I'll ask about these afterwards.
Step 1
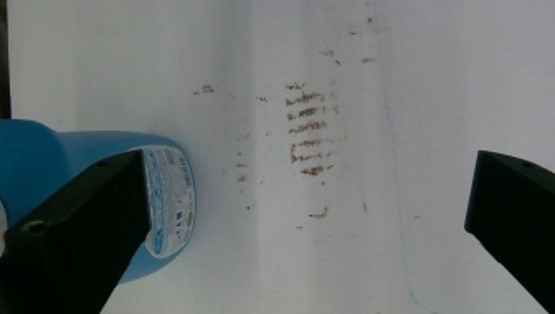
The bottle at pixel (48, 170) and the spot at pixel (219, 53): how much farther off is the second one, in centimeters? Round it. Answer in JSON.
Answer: {"answer_cm": 16}
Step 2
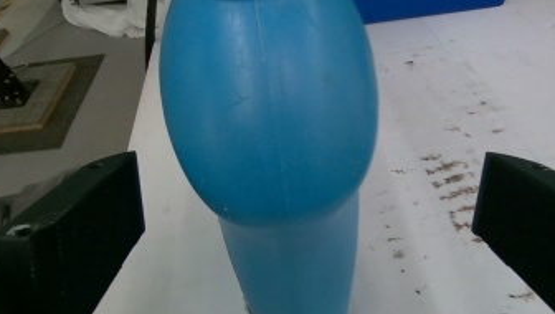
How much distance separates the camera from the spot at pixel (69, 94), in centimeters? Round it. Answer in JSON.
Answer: {"answer_cm": 149}
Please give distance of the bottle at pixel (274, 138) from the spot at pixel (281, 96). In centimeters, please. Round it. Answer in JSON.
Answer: {"answer_cm": 1}
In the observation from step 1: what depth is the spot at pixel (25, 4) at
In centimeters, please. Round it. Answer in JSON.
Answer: {"answer_cm": 29}
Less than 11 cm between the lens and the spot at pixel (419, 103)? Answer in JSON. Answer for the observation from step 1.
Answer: {"answer": false}
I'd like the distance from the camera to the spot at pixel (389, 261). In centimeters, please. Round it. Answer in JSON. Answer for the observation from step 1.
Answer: {"answer_cm": 27}
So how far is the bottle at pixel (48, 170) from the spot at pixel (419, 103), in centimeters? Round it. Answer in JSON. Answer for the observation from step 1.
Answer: {"answer_cm": 24}
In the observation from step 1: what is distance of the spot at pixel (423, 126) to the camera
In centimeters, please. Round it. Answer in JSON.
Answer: {"answer_cm": 27}
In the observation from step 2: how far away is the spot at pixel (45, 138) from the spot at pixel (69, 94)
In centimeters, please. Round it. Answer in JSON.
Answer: {"answer_cm": 25}
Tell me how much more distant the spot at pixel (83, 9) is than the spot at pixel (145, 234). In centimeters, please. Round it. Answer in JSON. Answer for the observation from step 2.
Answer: {"answer_cm": 159}
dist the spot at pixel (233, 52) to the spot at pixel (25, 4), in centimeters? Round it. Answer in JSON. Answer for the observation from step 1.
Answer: {"answer_cm": 18}
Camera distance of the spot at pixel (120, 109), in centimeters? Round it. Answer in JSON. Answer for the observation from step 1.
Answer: {"answer_cm": 28}
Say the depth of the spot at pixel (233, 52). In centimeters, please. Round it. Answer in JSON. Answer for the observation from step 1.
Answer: {"answer_cm": 28}
